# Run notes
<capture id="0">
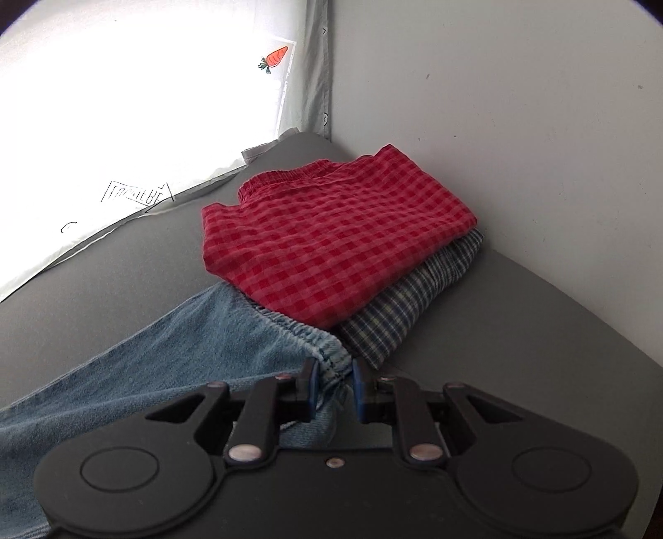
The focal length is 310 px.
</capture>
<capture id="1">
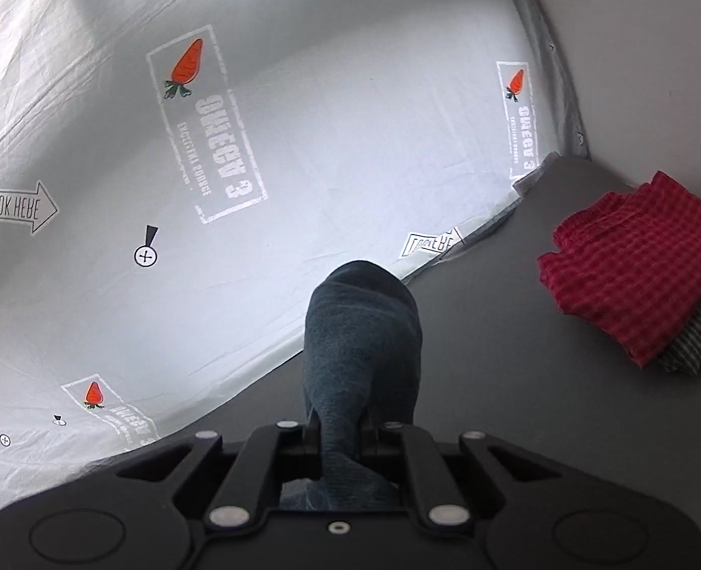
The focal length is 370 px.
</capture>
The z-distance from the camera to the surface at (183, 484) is 0.060 meters.
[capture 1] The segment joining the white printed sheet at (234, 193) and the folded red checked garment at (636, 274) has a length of 0.464 meters.
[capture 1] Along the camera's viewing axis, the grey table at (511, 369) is 0.395 meters out.
